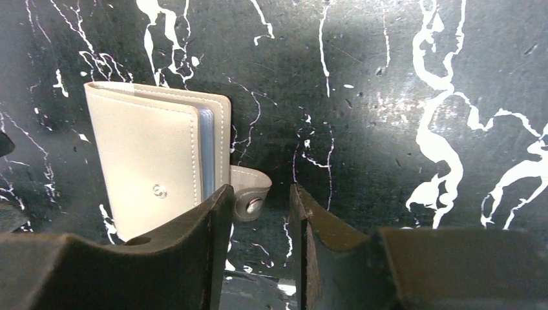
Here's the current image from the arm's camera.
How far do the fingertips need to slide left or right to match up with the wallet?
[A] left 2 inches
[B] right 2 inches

A

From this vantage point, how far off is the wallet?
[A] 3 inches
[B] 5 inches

B

